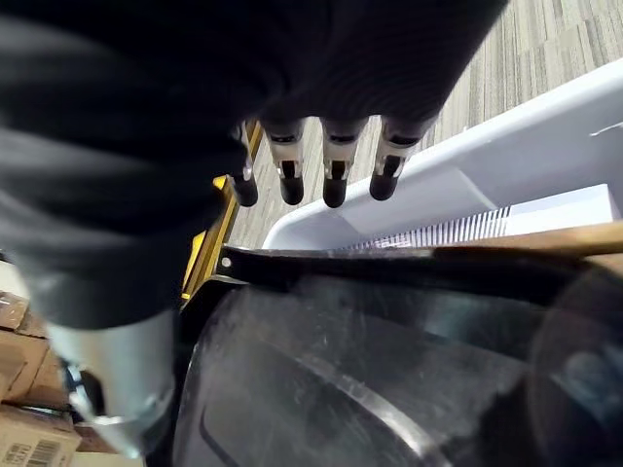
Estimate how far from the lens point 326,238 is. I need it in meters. It's roughly 0.397 meters from the lens.
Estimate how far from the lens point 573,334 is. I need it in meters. It's roughly 0.091 meters from the lens.
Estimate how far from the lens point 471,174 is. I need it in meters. It's roughly 0.244 meters from the lens.
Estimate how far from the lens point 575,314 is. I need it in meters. It's roughly 0.091 meters from the lens.
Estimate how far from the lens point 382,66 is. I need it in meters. It's roughly 0.075 meters from the lens.
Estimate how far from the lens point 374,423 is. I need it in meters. It's roughly 0.120 meters from the lens.
